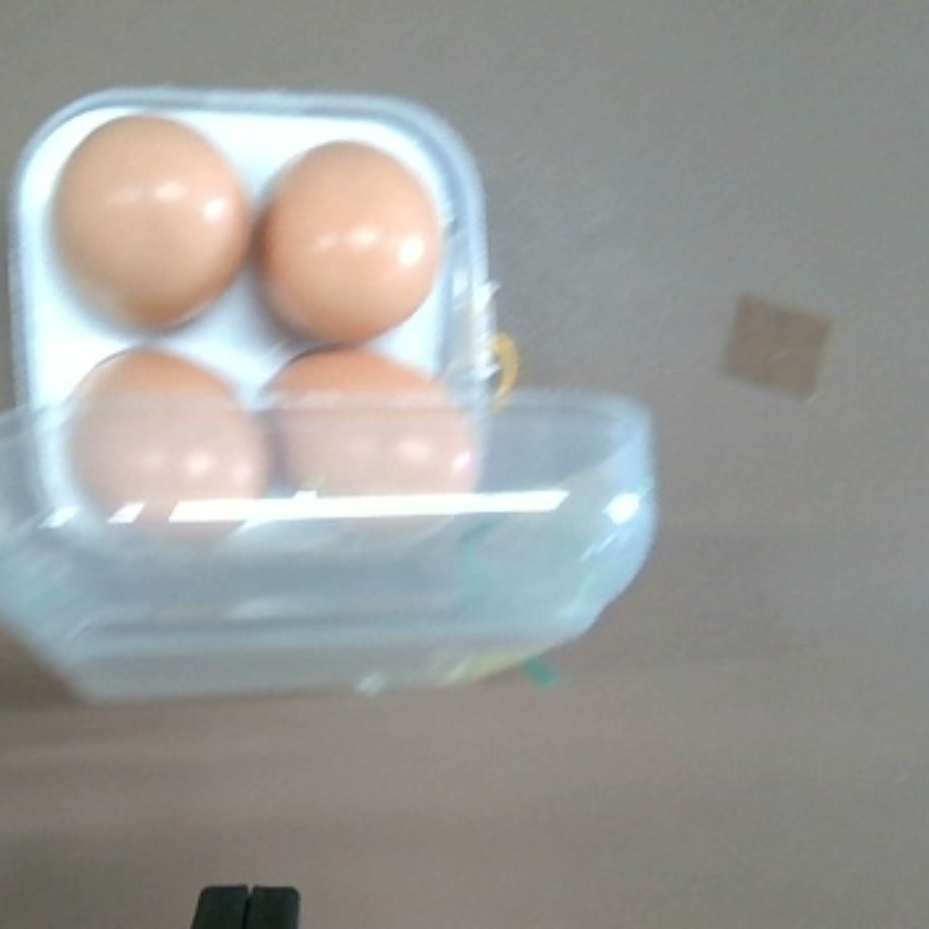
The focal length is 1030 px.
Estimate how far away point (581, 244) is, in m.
0.270
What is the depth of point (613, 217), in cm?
27.1
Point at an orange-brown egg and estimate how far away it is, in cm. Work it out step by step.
Position in the image: (162, 436)
Edge pixels: (68, 425), (266, 458)
Apparent size = sqrt((266 - 68)^2 + (458 - 425)^2) = 201 px
Real size: about 4.3 cm
Depth = focal length * real size / apparent size = 1030 * 4.3 / 201 = 22.0 cm
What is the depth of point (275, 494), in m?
0.219
